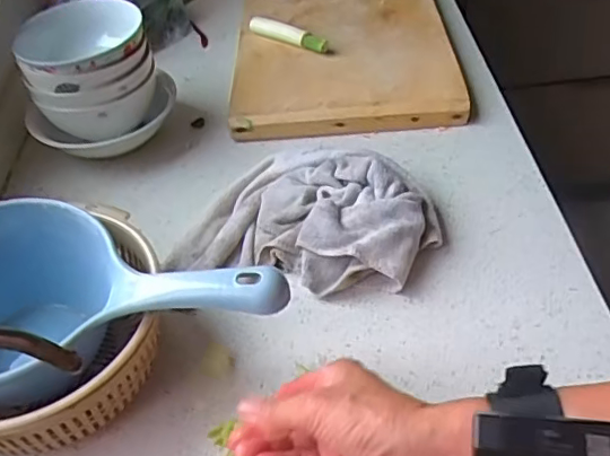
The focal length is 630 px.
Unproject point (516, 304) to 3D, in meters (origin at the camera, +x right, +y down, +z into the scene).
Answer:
(0.183, 0.066, 0.544)

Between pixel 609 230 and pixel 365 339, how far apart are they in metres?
1.34

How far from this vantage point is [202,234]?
2.012 ft

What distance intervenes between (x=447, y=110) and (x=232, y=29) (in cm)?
34.6

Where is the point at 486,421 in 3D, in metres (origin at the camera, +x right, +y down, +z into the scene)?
(0.083, 0.089, 0.289)

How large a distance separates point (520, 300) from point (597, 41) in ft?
3.27

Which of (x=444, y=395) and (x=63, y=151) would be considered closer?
(x=444, y=395)

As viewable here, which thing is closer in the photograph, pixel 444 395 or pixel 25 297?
pixel 444 395

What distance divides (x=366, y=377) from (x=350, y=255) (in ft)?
0.59

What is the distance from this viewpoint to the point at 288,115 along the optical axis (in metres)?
0.71

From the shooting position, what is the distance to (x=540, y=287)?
55.4 centimetres

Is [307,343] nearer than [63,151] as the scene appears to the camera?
Yes

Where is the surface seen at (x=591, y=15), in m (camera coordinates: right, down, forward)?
(0.579, -0.431, 1.274)

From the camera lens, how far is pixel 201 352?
51.9cm

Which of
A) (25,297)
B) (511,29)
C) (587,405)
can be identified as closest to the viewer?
(587,405)

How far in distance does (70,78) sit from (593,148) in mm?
1310

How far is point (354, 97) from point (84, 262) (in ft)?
1.17

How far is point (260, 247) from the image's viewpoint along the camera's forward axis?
0.58 metres

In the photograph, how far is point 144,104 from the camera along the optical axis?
0.69 m

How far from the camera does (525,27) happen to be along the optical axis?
1303 mm

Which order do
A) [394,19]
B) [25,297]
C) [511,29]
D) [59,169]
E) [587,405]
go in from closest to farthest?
[587,405], [25,297], [59,169], [394,19], [511,29]

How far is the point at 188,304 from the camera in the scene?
0.44m

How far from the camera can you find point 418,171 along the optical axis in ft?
2.21
